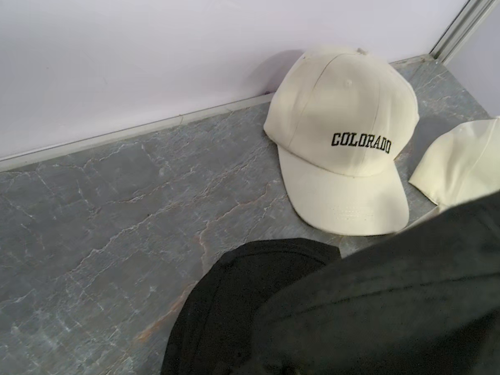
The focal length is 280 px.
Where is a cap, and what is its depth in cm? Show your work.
Pixel: (343, 116)
Opposite edges: (330, 232), (349, 49)
Size in pixels = √((349 − 330)² + (232 − 49)²) = 184 px
Physical size ≈ 20.0 cm
Distance = focal length × physical size / size in pixels = 280 × 20.0 / 184 = 30.4 cm
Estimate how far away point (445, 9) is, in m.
0.525
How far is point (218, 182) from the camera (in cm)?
32.2
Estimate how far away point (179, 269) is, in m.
0.271
